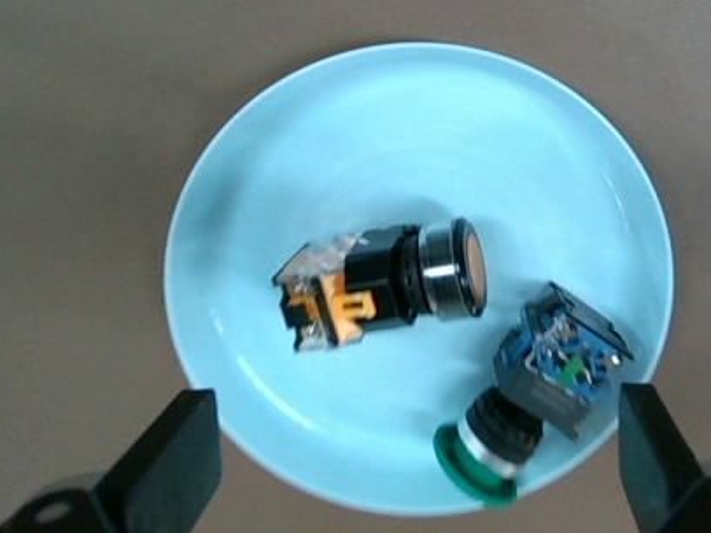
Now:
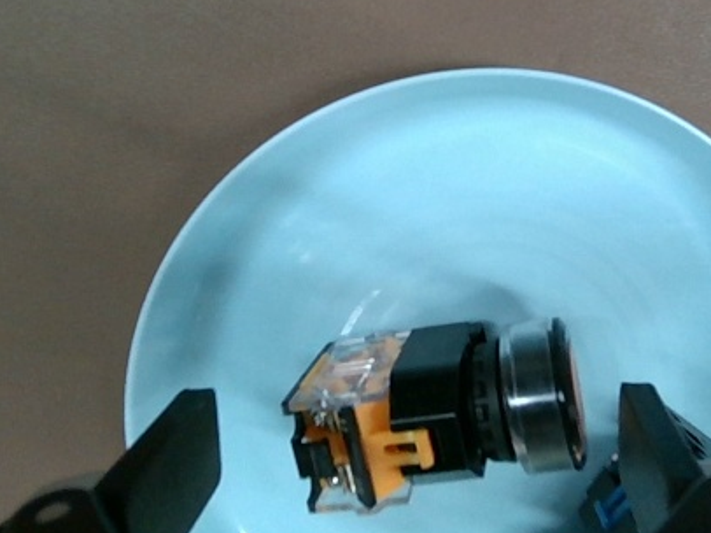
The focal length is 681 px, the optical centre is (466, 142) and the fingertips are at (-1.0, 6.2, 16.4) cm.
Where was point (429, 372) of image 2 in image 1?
[370, 256]
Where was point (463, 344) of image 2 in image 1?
[396, 238]
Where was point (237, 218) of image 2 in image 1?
[236, 152]
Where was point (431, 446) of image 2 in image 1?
[373, 302]
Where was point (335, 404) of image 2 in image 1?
[308, 276]
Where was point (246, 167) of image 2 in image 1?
[239, 117]
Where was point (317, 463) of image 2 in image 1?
[298, 318]
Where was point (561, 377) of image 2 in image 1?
[458, 256]
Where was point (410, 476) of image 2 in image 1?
[361, 324]
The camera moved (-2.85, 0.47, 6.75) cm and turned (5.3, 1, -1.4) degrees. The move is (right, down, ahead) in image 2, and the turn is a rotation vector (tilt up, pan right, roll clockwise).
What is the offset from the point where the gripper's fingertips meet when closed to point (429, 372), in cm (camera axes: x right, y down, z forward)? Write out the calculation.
Match in image 1: (370, 256)
Lens distortion: small
With the camera's turn undone = (370, 256) rotated by (-5.3, -1, 1.4) degrees = (352, 320)
Parallax in x = 352 - 429 = -77 px
Pixels from centre = 352 - 466 = -114 px
Depth = (focal length * move right - pixels from centre * move ahead) / parallax = (681 * (-2.85) - (-114) * 6.75) / (-77) = (-1940.85 - (-769.5)) / (-77) = -1171.35 / (-77) = 15.2 cm
Right of the camera = (x - centre x) * depth / focal length = (429 - 466) * 15.2 / 681 = -0.8 cm
Down from the camera = (y - centre y) * depth / focal length = (372 - 142) * 15.2 / 681 = 5.1 cm
From the fingertips = (right, down, depth) - fingertips = (-0.8, 5.1, 15.2) - (-1.0, 6.2, 16.4) = (0.2, -1.1, -1.2) cm
If I closed now, would that point be between the fingertips? maybe
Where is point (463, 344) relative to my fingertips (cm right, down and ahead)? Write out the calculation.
Match in image 1: (396, 238)
Lens distortion: small
With the camera's turn undone = (396, 238) rotated by (-5.3, -1, 1.4) degrees = (379, 302)
Parallax in x = 379 - 463 = -84 px
Pixels from centre = 379 - 466 = -87 px
Depth = (focal length * move right - pixels from centre * move ahead) / parallax = (681 * (-2.85) - (-87) * 6.75) / (-84) = (-1940.85 - (-587.25)) / (-84) = -1353.6 / (-84) = 16.1 cm
Right of the camera = (x - centre x) * depth / focal length = (463 - 466) * 16.1 / 681 = -0.1 cm
Down from the camera = (y - centre y) * depth / focal length = (344 - 142) * 16.1 / 681 = 4.8 cm
From the fingertips = (right, down, depth) - fingertips = (-0.1, 4.8, 16.1) - (-1.0, 6.2, 16.4) = (0.9, -1.4, -0.3) cm
If I closed now, would that point be between the fingertips? maybe
